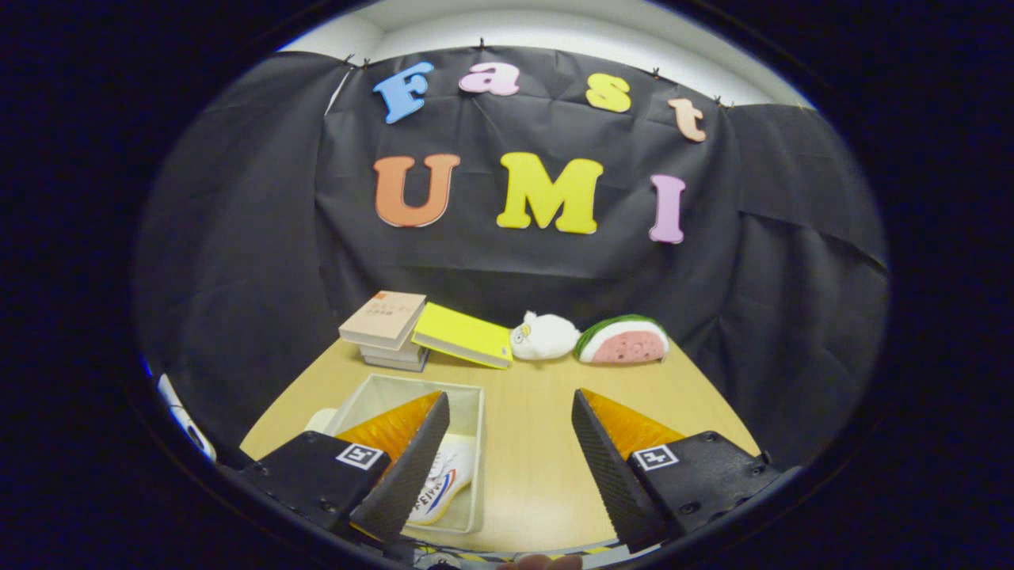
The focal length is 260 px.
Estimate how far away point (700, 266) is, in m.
0.876
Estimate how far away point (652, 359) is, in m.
0.670
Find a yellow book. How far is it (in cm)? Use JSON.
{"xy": [459, 335], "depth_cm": 62.0}
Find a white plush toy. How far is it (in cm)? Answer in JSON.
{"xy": [543, 339], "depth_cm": 65.5}
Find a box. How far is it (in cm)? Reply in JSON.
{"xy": [385, 390], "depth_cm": 34.4}
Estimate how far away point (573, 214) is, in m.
0.821
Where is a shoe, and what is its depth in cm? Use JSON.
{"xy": [448, 477], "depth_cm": 29.2}
